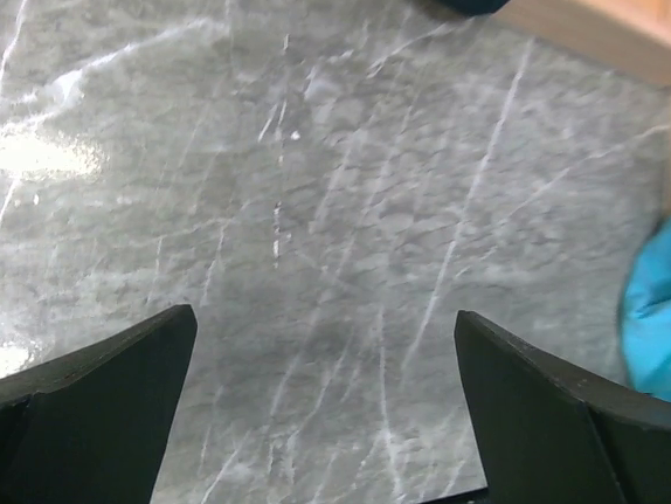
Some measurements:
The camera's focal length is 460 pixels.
point column 655, row 389 camera depth:
41.7 cm.
the grey veined counter at column 322, row 157 distance from lens:
29.1 cm.
